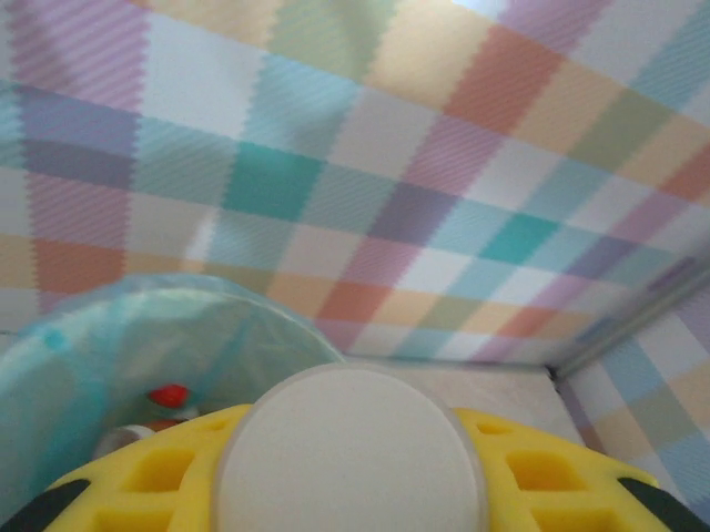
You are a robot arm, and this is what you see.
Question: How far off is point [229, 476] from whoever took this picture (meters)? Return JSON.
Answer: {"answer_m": 0.062}

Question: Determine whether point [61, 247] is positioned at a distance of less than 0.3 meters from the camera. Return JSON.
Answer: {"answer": false}

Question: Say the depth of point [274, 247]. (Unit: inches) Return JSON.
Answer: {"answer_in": 20.7}

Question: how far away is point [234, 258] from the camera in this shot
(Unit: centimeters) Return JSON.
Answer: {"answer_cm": 52.7}

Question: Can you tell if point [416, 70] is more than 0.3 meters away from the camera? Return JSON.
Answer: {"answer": true}

